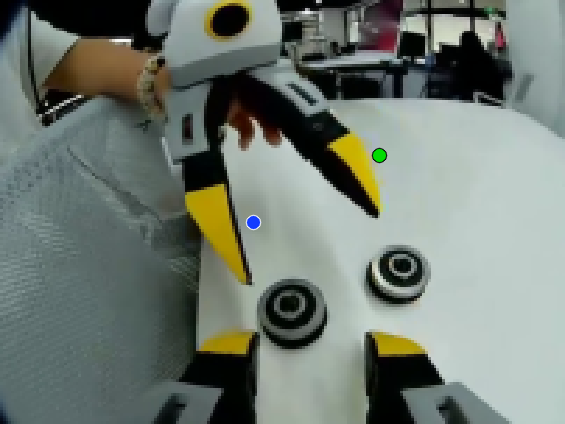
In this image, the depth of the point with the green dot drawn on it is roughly 0.29 meters.
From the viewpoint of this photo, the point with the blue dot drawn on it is 0.22 meters away.
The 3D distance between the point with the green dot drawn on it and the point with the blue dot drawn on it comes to 0.19 meters.
